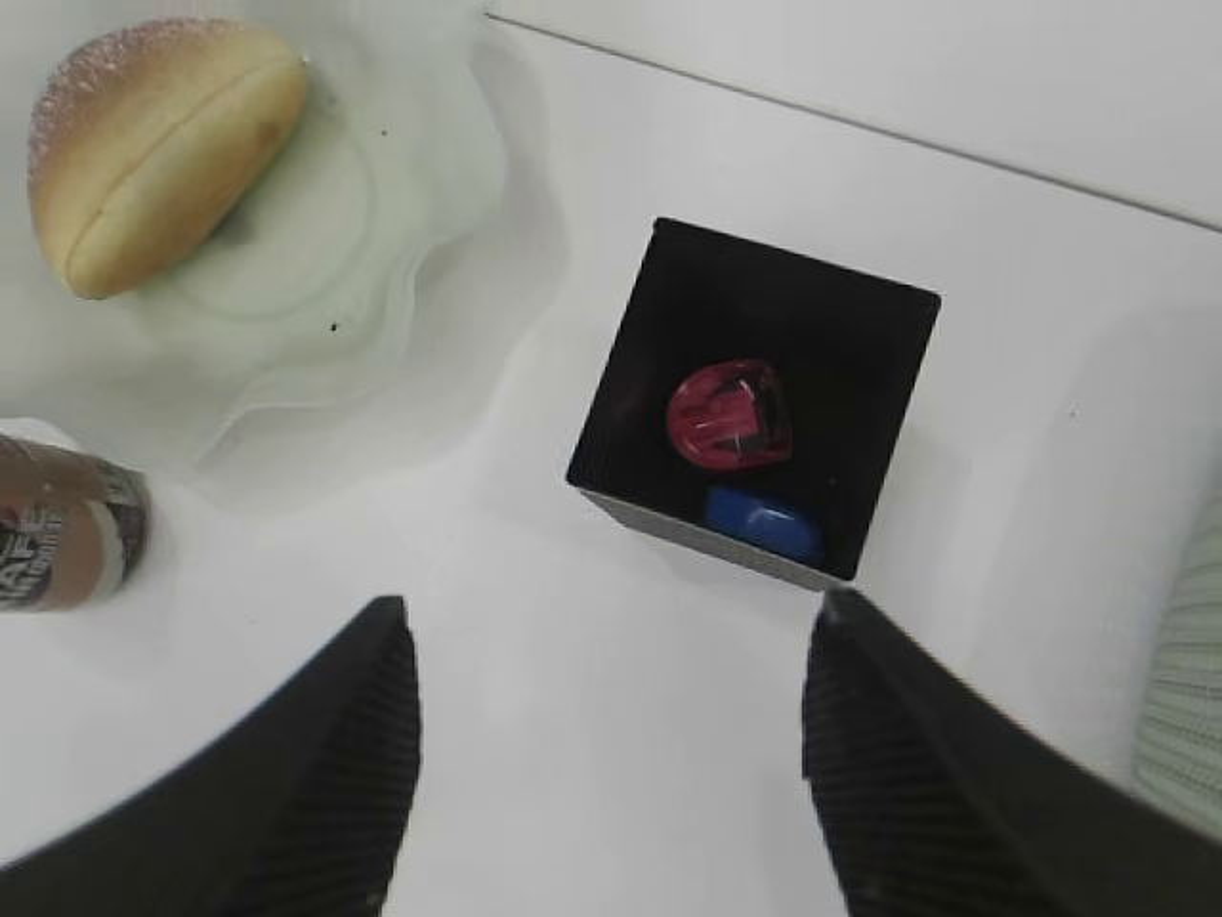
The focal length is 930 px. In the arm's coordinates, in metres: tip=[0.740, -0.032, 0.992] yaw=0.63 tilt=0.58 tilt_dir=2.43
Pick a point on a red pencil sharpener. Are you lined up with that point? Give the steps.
Red pencil sharpener: pixel (726, 413)
Spot straight below the gripper: (683, 572)
Error right in the image ≈ 0.017 m
Error up in the image ≈ 0.051 m
Image right, in the arm's axes = (cos(yaw), sin(yaw)) = (cos(0.63), sin(0.63)) = (0.808, 0.589)
Image up, in the arm's axes = (-sin(yaw), cos(yaw)) = (-0.589, 0.808)
Move = error right × image right + error up × image up = 0.017 × (0.808, 0.589) + 0.051 × (-0.589, 0.808) = (-0.016, 0.051) m
New position = tip + move = (0.740, -0.032) + (-0.016, 0.051) = (0.724, 0.019) m
Distance to move = √((-0.016)² + 0.051²) = 0.053 m
Lined up (within 0.02 m)? 0.053 ≥ 0.02, so no
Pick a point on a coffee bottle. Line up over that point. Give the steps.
Coffee bottle: pixel (58, 545)
Spot straight below the gripper: (683, 572)
Error right in the image ≈ -0.202 m
Error up in the image ≈ 0.012 m
Image right, in the arm's axes = (cos(yaw), sin(yaw)) = (cos(0.63), sin(0.63)) = (0.808, 0.589)
Image up, in the arm's axes = (-sin(yaw), cos(yaw)) = (-0.589, 0.808)
Move = error right × image right + error up × image up = -0.202 × (0.808, 0.589) + 0.012 × (-0.589, 0.808) = (-0.170, -0.109) m
New position = tip + move = (0.740, -0.032) + (-0.170, -0.109) = (0.570, -0.141) m
Distance to move = √((-0.170)² + (-0.109)²) = 0.202 m
Lined up already (within 0.02 m)? 0.202 ≥ 0.02, so no
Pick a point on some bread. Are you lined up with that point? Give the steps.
Bread: pixel (163, 144)
Spot straight below the gripper: (683, 572)
Error right in the image ≈ -0.174 m
Error up in the image ≈ 0.149 m
Image right, in the arm's axes = (cos(yaw), sin(yaw)) = (cos(0.63), sin(0.63)) = (0.808, 0.589)
Image up, in the arm's axes = (-sin(yaw), cos(yaw)) = (-0.589, 0.808)
Move = error right × image right + error up × image up = -0.174 × (0.808, 0.589) + 0.149 × (-0.589, 0.808) = (-0.228, 0.018) m
New position = tip + move = (0.740, -0.032) + (-0.228, 0.018) = (0.512, -0.014) m
Distance to move = √((-0.228)² + 0.018²) = 0.229 m
Lined up (within 0.02 m)? 0.229 ≥ 0.02, so no
